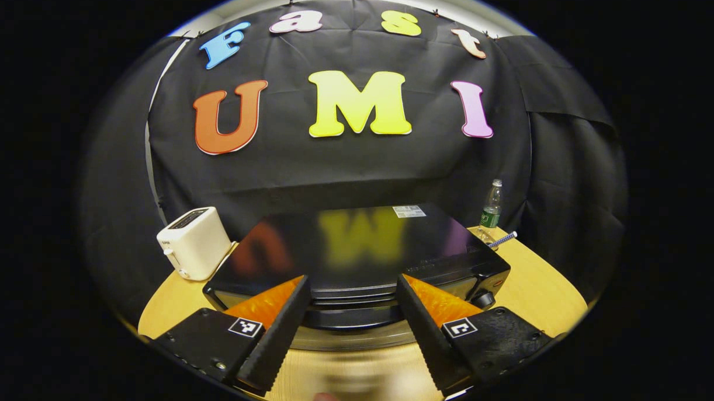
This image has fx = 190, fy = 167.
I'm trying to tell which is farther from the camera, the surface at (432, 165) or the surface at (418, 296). surface at (432, 165)
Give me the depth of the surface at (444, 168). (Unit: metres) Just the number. 0.597
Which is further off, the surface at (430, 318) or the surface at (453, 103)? surface at (453, 103)
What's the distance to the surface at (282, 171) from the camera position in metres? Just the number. 0.542
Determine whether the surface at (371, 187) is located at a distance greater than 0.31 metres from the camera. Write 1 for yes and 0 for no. 1
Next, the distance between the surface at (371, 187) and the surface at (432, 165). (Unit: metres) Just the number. 0.226
